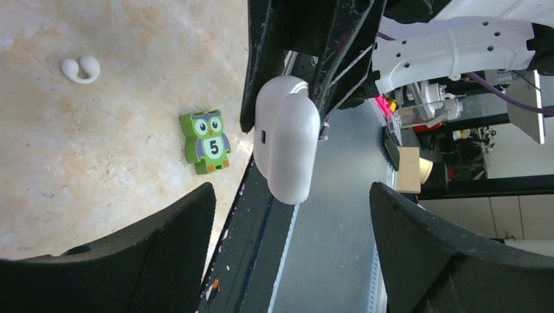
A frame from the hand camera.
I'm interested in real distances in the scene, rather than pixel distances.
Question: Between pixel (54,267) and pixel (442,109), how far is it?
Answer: ~109.9 cm

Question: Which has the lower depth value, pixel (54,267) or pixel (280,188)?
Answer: pixel (54,267)

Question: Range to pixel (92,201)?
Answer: ~27.5 cm

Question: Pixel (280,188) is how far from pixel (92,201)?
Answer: ~19.2 cm

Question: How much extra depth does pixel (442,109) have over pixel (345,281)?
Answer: ~35.3 cm

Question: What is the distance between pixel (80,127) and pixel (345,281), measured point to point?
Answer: ~53.7 cm

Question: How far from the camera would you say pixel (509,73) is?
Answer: ~88.0 cm

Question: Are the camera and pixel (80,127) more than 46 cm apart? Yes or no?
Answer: no

